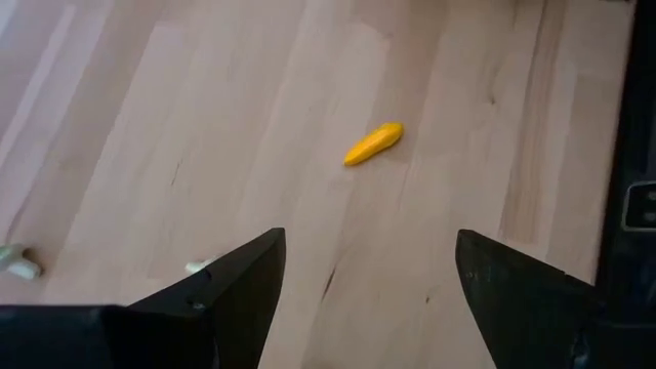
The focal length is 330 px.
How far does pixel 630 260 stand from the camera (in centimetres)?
29.0

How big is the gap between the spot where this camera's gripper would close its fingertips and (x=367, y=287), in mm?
197

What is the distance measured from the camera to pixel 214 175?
30.5cm

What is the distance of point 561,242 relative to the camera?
1.006 feet

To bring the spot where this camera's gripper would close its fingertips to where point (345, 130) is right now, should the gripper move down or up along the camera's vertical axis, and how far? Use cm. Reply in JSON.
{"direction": "up", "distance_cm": 7.4}

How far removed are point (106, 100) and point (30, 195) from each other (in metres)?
0.107

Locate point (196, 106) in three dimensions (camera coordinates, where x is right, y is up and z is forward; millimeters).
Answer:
(-129, 78, 316)

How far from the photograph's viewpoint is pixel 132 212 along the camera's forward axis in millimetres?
297

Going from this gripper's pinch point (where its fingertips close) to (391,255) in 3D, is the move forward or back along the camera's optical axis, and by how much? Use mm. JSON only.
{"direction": "forward", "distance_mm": 189}

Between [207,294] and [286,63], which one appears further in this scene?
[286,63]

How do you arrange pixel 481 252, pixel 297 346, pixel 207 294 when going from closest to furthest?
1. pixel 207 294
2. pixel 481 252
3. pixel 297 346

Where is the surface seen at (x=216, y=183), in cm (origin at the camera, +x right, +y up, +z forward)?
(-10.5, 0.4, 30.4)

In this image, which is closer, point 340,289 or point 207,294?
point 207,294

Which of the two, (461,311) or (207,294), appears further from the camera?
(461,311)

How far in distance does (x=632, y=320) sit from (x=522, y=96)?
0.328m

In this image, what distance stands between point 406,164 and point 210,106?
0.638 ft

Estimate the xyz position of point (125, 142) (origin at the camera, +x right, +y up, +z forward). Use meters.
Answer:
(-0.192, 0.042, 0.307)

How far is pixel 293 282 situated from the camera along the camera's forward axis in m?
0.292

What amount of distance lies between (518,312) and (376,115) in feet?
0.876

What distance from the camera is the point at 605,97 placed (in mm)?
333

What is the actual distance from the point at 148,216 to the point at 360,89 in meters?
0.230

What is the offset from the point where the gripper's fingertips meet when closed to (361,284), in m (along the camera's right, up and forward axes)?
(0.017, -0.066, 0.184)

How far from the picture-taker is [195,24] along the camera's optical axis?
1.081 ft

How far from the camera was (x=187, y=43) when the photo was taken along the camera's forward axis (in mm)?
326

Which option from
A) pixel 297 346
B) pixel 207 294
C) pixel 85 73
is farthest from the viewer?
pixel 85 73

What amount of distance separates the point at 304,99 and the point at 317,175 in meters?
0.076

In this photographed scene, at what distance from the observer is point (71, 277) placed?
28.6 centimetres
